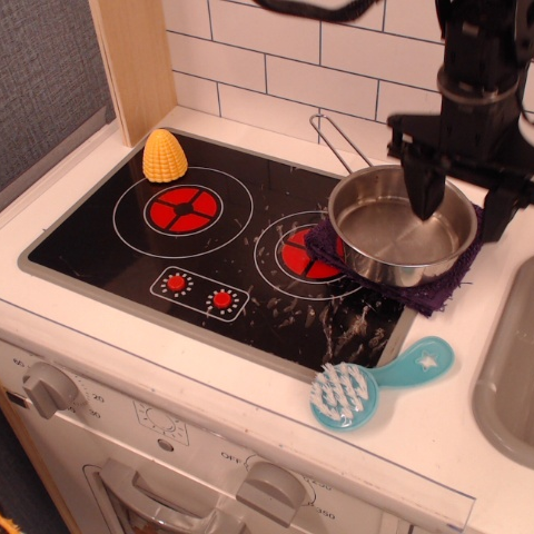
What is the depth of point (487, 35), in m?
0.31
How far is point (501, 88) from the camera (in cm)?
33.4
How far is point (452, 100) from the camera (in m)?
0.34
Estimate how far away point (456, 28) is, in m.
0.32
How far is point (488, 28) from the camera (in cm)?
30.9
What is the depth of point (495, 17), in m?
0.31
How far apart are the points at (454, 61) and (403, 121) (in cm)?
6.6
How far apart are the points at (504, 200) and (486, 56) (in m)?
0.09
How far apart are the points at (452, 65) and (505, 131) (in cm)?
6.2
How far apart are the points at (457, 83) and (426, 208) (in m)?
0.10
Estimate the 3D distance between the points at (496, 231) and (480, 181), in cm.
3.2
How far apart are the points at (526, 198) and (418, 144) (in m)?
0.07
